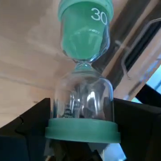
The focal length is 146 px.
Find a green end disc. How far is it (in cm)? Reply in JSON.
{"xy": [83, 131], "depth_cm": 7.2}
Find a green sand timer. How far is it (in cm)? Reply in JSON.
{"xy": [83, 67], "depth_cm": 9.4}
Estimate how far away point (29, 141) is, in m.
0.062
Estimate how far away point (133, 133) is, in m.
0.072
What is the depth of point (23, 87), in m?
0.238
